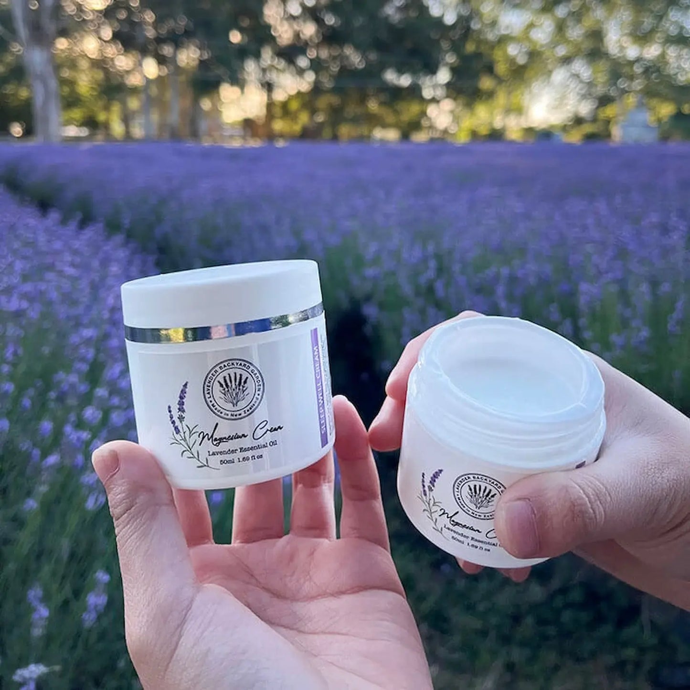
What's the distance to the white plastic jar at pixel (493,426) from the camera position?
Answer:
About 0.303 metres from the camera.
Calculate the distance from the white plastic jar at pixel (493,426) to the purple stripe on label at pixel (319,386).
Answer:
Best guess: 0.057 metres.
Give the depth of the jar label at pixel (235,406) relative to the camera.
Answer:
The camera is 0.307 metres from the jar label at pixel (235,406).
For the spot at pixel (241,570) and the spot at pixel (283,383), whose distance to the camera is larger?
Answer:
The spot at pixel (241,570), it's more distant.
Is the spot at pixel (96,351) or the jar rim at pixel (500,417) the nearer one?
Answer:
Should be the jar rim at pixel (500,417).
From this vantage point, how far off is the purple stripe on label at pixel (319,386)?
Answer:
Looks like 0.330 metres.
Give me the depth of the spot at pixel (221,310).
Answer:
About 0.300 metres.
